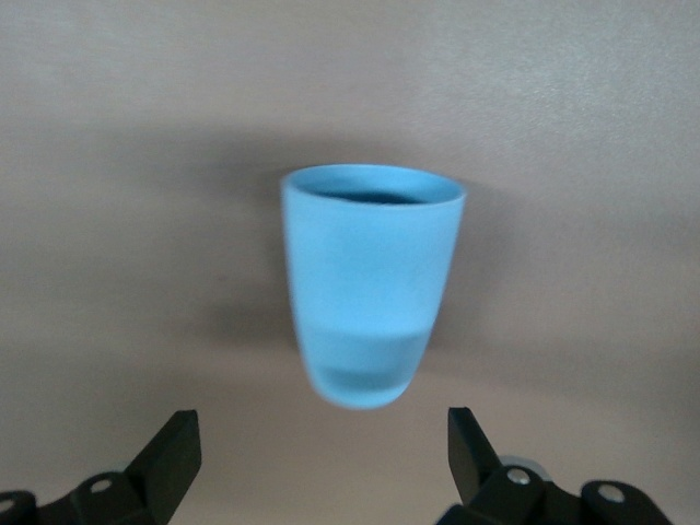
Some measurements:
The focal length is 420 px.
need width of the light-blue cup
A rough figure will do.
7 cm

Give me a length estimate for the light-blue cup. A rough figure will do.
12 cm

